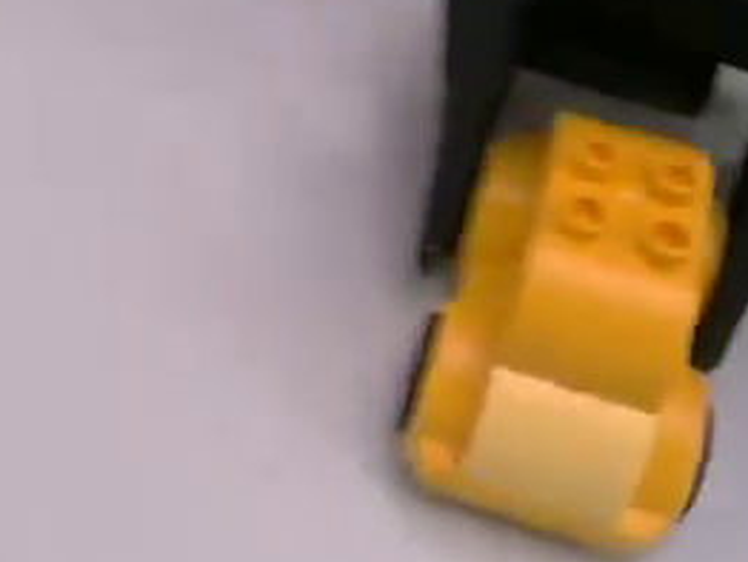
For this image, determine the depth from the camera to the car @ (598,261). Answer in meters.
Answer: 0.218 meters.
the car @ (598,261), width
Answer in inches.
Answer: 1.9 inches.
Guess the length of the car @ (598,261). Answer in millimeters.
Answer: 89 millimeters.
